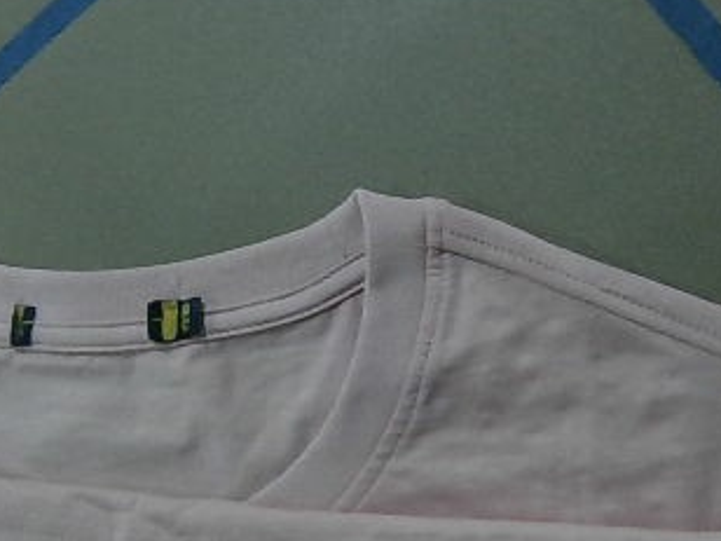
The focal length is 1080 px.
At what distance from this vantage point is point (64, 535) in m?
0.311

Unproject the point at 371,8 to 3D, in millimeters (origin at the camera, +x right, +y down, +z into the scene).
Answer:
(3, -73, 310)

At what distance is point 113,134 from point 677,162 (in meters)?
0.162

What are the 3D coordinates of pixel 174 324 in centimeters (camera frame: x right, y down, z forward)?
(-5.4, 1.6, 31.1)

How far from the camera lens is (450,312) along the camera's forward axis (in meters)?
0.290

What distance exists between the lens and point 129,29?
0.330m

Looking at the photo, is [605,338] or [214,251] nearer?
[605,338]

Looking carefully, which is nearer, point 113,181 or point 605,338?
point 605,338

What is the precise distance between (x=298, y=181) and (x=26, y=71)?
0.317 feet

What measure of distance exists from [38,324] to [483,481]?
0.462ft

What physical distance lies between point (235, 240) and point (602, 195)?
10.3 cm

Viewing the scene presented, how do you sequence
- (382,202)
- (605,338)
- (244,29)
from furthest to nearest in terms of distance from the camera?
(244,29), (382,202), (605,338)

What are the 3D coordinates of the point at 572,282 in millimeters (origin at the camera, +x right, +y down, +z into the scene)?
(55, 3, 282)

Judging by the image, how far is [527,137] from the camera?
292 mm

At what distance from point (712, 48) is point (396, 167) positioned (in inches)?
3.43

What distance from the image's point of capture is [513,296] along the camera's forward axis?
0.286 meters

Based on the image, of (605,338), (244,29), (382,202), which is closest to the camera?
(605,338)

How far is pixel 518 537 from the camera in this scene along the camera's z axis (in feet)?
0.903

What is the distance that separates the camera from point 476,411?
28.4 cm

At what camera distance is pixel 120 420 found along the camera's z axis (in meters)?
0.312

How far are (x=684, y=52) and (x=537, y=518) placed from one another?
0.126 m

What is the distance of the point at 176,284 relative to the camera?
313 millimetres

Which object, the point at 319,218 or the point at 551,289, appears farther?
the point at 319,218
